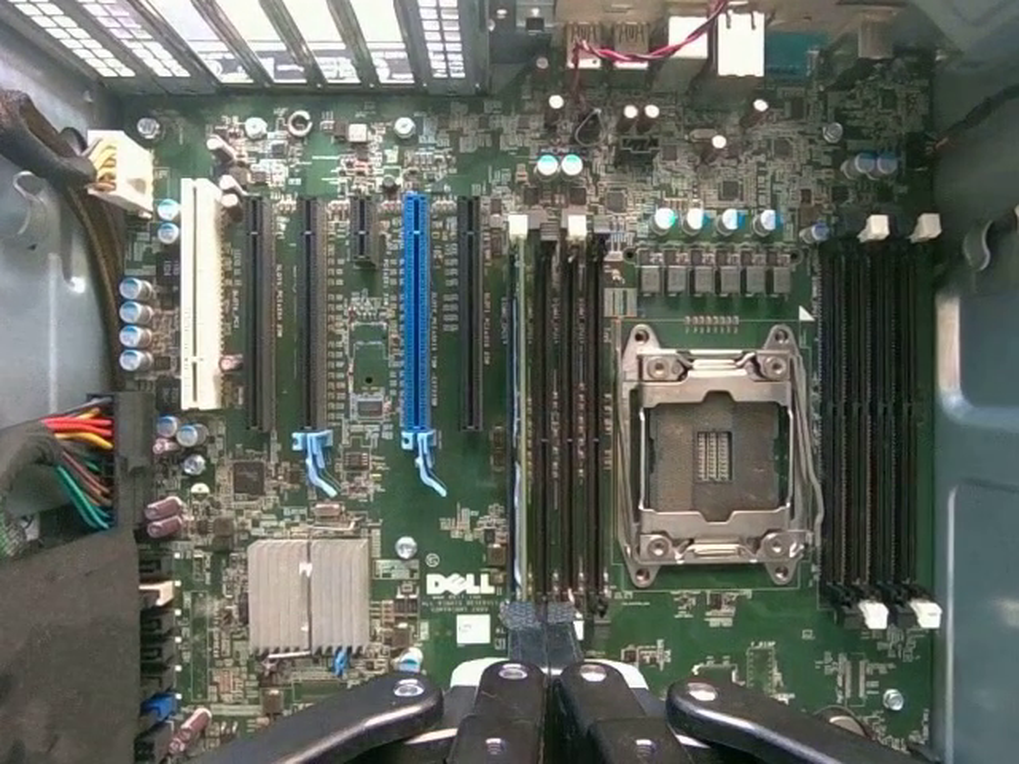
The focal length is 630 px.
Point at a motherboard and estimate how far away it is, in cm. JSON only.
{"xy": [546, 346], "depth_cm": 24.9}
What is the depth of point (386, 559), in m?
0.25
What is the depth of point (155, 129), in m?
0.25
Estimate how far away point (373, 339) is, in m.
0.25
